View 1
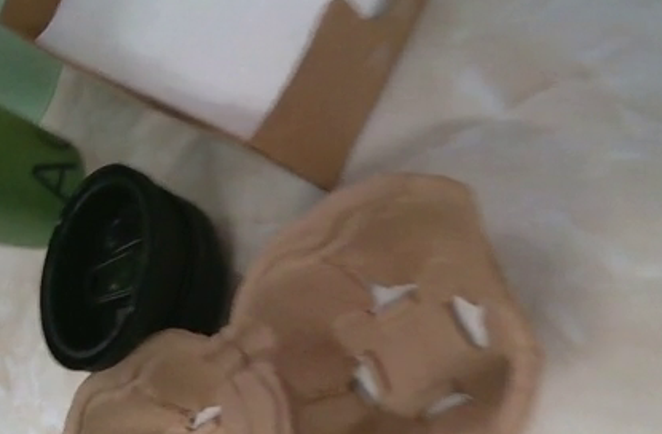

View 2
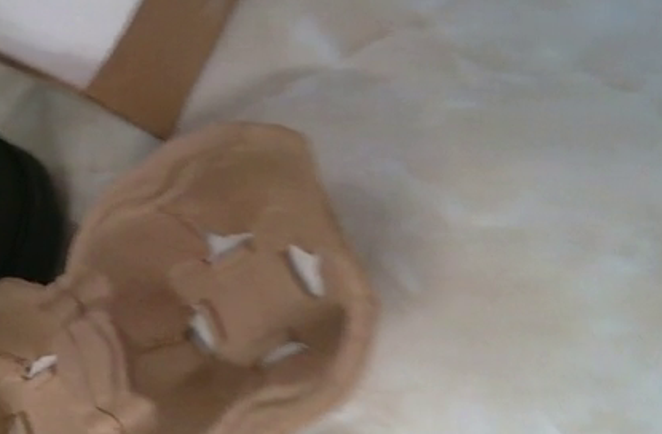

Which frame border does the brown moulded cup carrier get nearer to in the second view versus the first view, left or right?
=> left
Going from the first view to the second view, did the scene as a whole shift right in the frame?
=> no
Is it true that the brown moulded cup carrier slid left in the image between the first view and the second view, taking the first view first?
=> yes
